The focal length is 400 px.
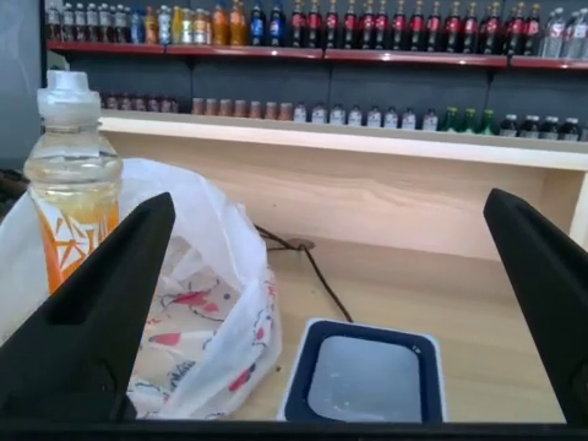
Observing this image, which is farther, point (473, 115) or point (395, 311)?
point (473, 115)

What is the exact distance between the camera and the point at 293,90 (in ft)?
6.387

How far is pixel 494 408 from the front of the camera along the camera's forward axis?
12.36 inches

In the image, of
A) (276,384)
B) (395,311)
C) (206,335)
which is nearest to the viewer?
(276,384)

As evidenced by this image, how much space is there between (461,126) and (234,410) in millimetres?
1756

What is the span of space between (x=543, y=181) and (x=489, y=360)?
0.276 meters

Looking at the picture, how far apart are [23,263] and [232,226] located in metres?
0.199

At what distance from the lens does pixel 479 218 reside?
0.562m

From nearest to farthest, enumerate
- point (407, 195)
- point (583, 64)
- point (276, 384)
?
point (276, 384) → point (407, 195) → point (583, 64)

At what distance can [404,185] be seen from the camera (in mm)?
576

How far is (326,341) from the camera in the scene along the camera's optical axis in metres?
0.282

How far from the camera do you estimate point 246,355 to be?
33.0 centimetres

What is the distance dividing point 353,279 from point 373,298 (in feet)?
0.153

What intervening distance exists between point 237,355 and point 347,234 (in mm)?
332

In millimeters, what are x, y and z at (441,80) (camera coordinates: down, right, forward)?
(-641, 675, 1811)

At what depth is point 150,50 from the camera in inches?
70.85

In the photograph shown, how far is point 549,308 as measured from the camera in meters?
0.089

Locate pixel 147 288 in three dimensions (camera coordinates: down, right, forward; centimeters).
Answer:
(1.7, -3.6, 10.1)

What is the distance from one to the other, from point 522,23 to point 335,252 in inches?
61.11

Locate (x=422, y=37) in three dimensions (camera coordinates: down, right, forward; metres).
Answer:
(-0.775, 0.542, 1.676)

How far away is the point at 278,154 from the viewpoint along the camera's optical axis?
60.5 centimetres

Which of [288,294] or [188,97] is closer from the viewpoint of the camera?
[288,294]

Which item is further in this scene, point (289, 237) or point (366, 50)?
point (366, 50)
